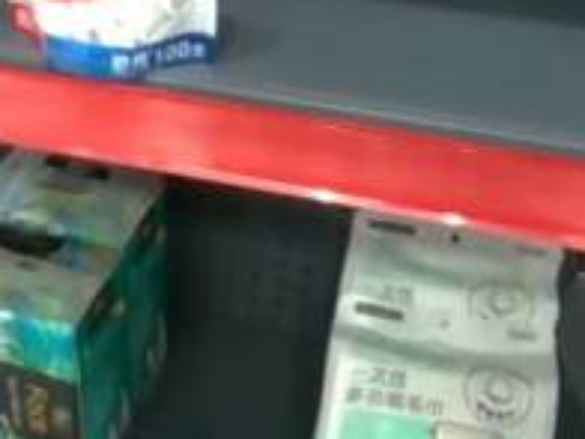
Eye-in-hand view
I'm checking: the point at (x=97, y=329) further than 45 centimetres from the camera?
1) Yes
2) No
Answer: 1
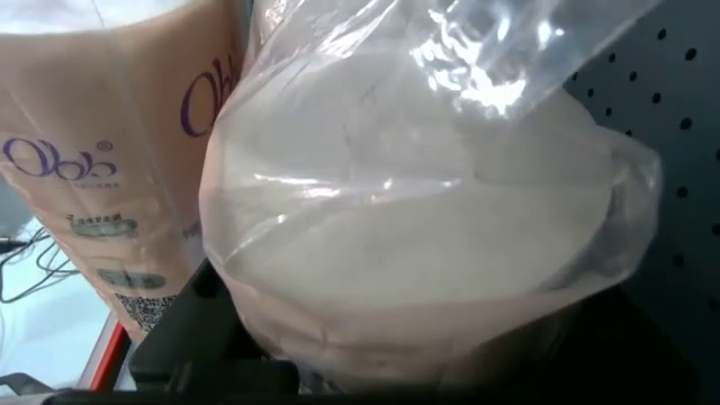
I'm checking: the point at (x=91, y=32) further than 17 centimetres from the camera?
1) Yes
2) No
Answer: 2
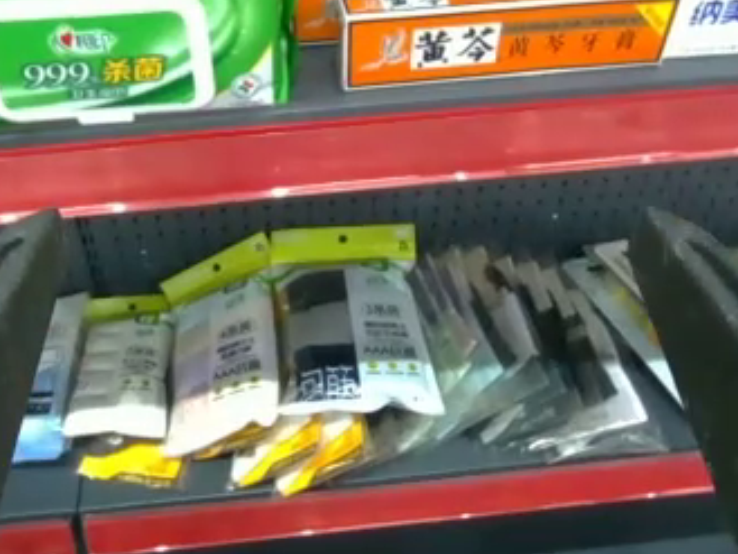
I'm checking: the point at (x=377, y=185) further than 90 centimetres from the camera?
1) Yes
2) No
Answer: 2
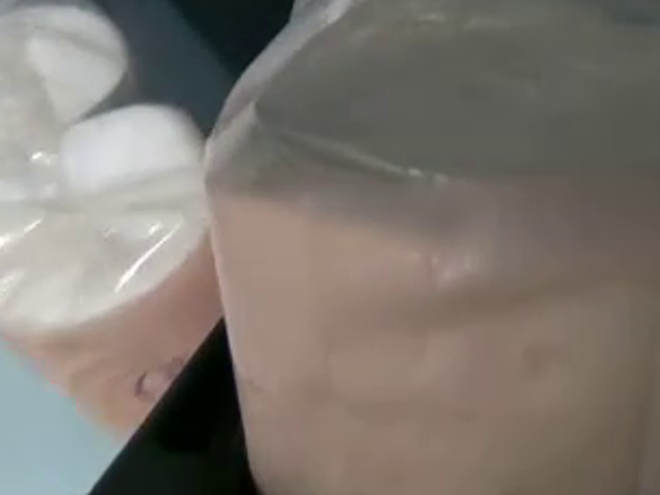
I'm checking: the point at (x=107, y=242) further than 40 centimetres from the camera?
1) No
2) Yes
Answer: 1
